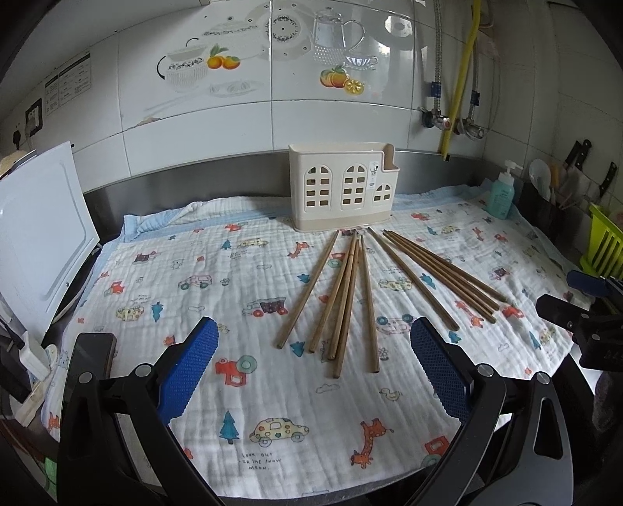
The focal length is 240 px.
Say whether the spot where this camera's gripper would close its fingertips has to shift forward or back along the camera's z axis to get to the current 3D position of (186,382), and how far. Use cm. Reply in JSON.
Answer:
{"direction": "back", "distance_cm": 5.7}

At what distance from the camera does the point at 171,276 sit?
31.6cm

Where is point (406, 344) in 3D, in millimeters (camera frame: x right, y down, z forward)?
(102, 102, 237)

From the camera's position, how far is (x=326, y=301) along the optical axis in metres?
0.291

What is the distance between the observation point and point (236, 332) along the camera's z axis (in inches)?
9.79

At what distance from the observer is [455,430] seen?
0.147 metres

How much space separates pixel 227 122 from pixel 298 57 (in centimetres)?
19.7

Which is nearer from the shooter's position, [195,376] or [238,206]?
[195,376]

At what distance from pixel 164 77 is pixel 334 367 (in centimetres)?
56.3

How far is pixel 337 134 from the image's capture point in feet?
1.580

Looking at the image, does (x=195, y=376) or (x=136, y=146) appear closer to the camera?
(x=195, y=376)

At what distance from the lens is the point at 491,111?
0.501 m

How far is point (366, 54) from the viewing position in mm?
379

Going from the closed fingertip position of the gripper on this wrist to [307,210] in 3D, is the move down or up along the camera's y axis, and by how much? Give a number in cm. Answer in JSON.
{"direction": "up", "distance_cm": 10.4}

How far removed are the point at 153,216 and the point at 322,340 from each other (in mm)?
426

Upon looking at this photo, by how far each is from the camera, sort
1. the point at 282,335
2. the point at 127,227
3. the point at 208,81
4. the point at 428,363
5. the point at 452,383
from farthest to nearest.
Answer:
the point at 127,227 → the point at 208,81 → the point at 282,335 → the point at 428,363 → the point at 452,383

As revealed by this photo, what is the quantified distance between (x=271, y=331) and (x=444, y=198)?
56.0cm

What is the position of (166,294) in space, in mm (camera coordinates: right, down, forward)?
(-207, 60, 285)

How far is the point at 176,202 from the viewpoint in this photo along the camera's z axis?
0.446 meters

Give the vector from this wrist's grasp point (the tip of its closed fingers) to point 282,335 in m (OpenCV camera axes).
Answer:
(-0.034, 0.055, 0.115)

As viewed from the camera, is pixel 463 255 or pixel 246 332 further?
pixel 463 255

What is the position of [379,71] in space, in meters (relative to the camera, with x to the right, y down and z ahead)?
(0.145, -0.401, 0.408)

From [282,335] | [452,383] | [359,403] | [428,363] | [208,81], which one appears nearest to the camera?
[452,383]

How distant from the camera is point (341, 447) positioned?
150mm

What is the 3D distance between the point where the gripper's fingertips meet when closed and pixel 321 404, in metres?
0.118

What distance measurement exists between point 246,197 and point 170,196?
0.169 meters

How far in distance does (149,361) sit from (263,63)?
52.1cm
